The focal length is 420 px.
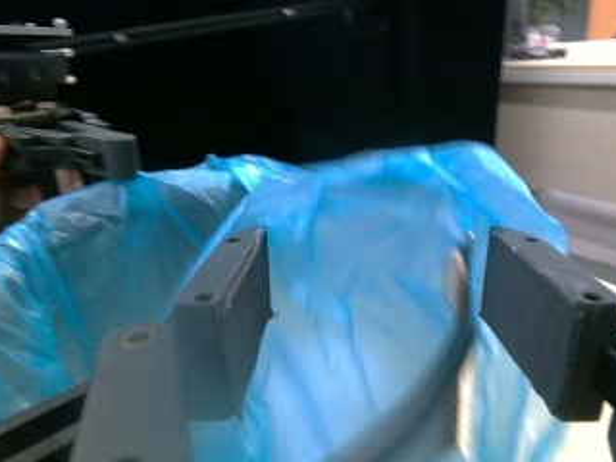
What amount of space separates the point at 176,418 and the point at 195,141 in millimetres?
1412

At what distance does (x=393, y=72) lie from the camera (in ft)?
5.62

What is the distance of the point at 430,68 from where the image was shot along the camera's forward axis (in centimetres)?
160.8

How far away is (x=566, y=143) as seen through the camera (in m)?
1.60

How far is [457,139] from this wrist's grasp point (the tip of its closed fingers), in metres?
1.69

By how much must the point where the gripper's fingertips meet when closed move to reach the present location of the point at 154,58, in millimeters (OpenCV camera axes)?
(-457, -507, 1129)

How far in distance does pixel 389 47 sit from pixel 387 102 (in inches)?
8.66

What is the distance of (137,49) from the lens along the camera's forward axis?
1.21 meters

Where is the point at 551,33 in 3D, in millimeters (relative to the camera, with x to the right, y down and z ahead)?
(1108, -899, 1811)

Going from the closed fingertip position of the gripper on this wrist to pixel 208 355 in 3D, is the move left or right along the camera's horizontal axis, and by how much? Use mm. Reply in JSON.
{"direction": "left", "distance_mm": 33}

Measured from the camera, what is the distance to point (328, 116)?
1627 mm

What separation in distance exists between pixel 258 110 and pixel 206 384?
1.48m

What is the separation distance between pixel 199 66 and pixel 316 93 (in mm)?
450

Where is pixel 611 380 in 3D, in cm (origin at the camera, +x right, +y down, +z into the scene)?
(5.4, 2.7, 7.0)

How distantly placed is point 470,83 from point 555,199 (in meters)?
1.07

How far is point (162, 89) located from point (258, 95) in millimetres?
321

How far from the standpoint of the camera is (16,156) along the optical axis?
0.26 metres

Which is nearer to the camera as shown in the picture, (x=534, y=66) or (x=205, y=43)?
(x=205, y=43)

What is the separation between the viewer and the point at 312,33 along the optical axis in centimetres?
150.4

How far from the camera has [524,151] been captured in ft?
5.83

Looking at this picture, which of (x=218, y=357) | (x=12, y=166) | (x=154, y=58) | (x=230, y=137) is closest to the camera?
(x=218, y=357)

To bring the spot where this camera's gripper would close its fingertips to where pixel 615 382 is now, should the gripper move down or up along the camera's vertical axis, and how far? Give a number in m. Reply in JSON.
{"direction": "down", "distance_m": 0.018}

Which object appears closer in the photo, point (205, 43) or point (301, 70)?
point (205, 43)

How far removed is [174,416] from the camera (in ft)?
0.16

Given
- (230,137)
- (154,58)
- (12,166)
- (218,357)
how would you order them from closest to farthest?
(218,357)
(12,166)
(154,58)
(230,137)

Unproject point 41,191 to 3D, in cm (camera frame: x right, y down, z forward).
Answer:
(-16.9, -2.5, 27.9)

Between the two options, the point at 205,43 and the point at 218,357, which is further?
the point at 205,43
